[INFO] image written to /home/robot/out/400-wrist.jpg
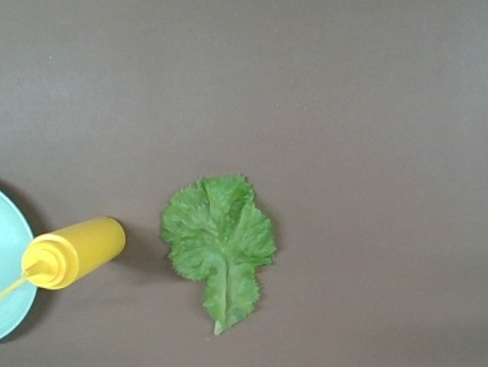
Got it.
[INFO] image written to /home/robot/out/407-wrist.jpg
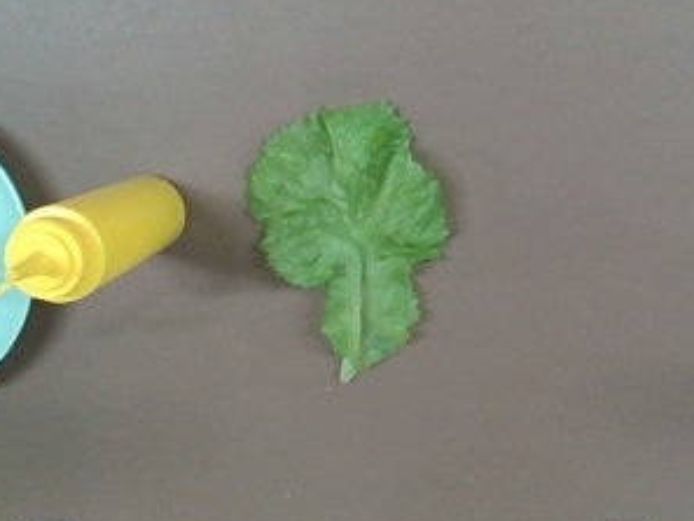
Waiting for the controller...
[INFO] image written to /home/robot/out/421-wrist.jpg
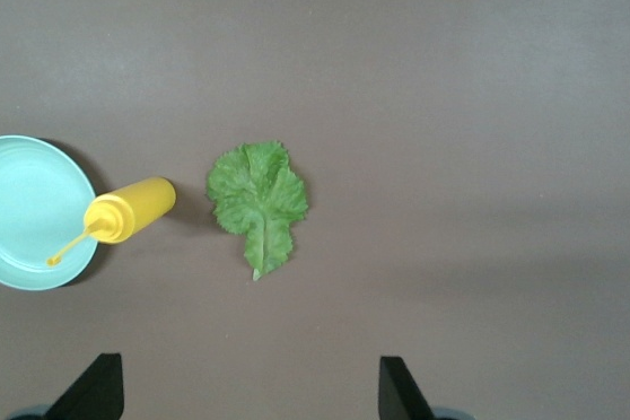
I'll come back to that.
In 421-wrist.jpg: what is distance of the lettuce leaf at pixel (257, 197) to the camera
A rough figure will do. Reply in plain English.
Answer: Around 0.53 metres.
